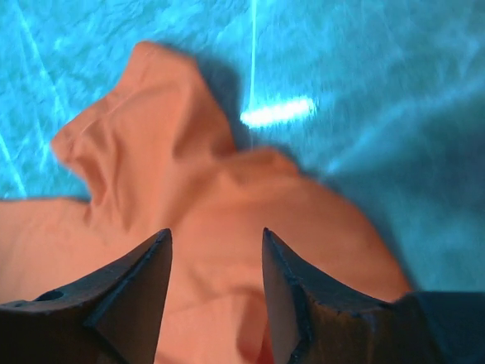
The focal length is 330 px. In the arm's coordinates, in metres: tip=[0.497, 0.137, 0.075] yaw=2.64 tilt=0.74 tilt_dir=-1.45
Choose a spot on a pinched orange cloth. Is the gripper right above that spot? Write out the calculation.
Pinched orange cloth: at (155, 156)
Where the gripper would land: (253, 210)
Offset right in the picture ≈ -0.063 m
Offset up in the picture ≈ 0.026 m
Picture right, in the arm's axes = (cos(yaw), sin(yaw)) = (cos(2.64), sin(2.64)) = (-0.877, 0.481)
Picture up, in the arm's axes = (-sin(yaw), cos(yaw)) = (-0.481, -0.877)
Move = offset right * picture right + offset up * picture up = -0.063 * (-0.877, 0.481) + 0.026 * (-0.481, -0.877) = (0.043, -0.053) m
Target = tip + move = (0.497, 0.137) + (0.043, -0.053) = (0.540, 0.084) m
Length of the move = sqrt(0.043^2 + (-0.053)^2) = 0.068 m
Lined up (within 0.02 m)? 0.068 >= 0.02, so no
